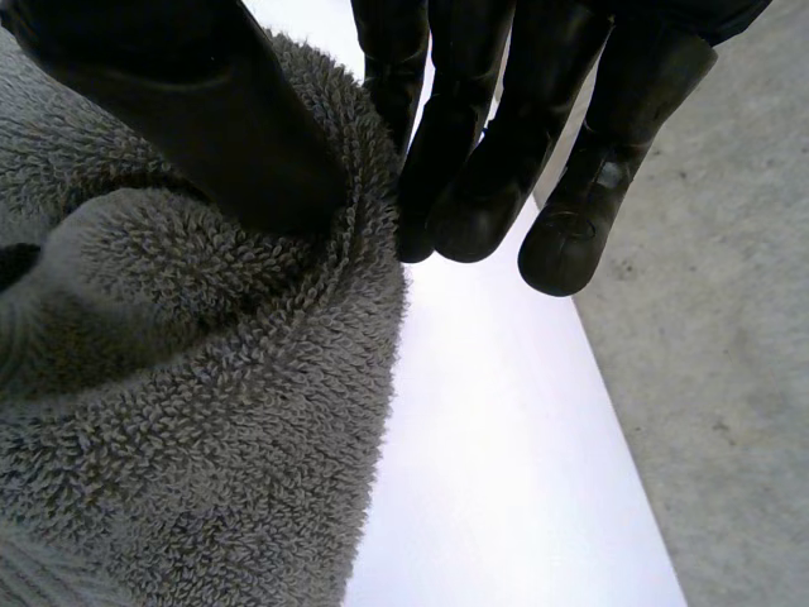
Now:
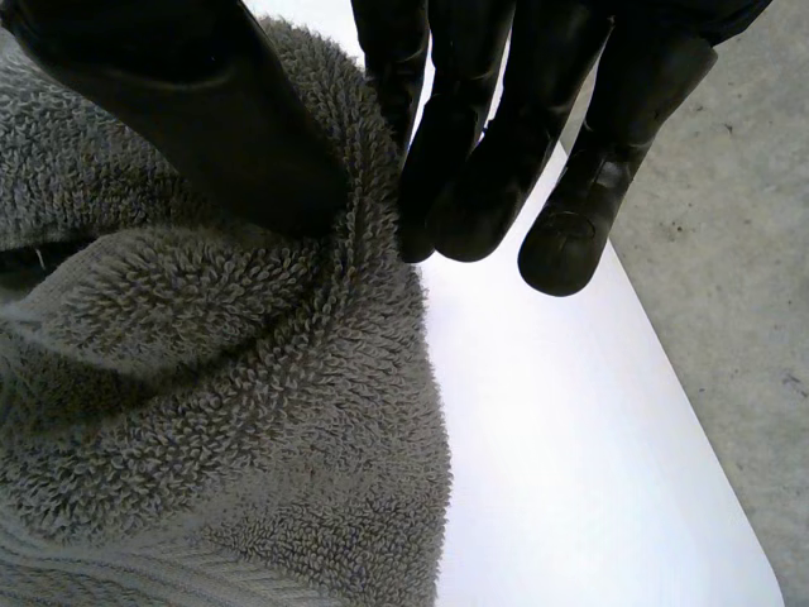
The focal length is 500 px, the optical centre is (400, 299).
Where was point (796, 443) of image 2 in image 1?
[721, 489]
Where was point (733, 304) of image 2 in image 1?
[674, 347]
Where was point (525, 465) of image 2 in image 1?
[442, 497]
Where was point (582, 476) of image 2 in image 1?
[501, 510]
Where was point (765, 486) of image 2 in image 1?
[689, 528]
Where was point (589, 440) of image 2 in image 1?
[514, 474]
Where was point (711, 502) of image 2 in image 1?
[634, 541]
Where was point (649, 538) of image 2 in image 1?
[564, 575]
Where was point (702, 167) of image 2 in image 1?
[655, 210]
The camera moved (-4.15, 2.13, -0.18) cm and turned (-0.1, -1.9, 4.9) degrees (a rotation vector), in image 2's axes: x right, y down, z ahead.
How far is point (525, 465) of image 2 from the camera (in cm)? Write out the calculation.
Match in image 1: (442, 497)
Lens distortion: small
With the camera's turn undone = (442, 497) rotated by (0.1, 1.9, -4.9) degrees = (476, 492)
Parallax in x = 476 - 525 = -49 px
Pixels from centre = 476 - 400 = 76 px
Depth = (focal length * move right - pixels from centre * move ahead) / parallax = (500 * (-4.15) - 76 * (-0.18)) / (-49) = (-2075 - (-13.68)) / (-49) = -2061.32 / (-49) = 42.1 cm
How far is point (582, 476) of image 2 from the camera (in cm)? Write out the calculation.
Match in image 1: (501, 510)
Lens distortion: small
With the camera's turn undone = (501, 510) rotated by (0.1, 1.9, -4.9) degrees = (536, 500)
Parallax in x = 536 - 582 = -46 px
Pixels from centre = 536 - 400 = 136 px
Depth = (focal length * move right - pixels from centre * move ahead) / parallax = (500 * (-4.15) - 136 * (-0.18)) / (-46) = (-2075 - (-24.48)) / (-46) = -2050.52 / (-46) = 44.6 cm
